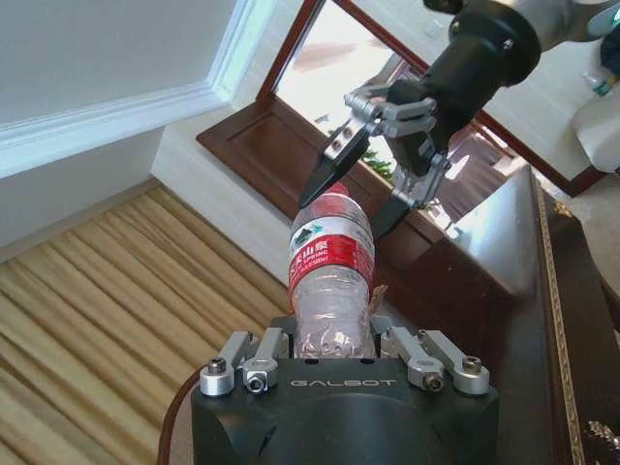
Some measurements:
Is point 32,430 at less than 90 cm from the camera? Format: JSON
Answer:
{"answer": false}
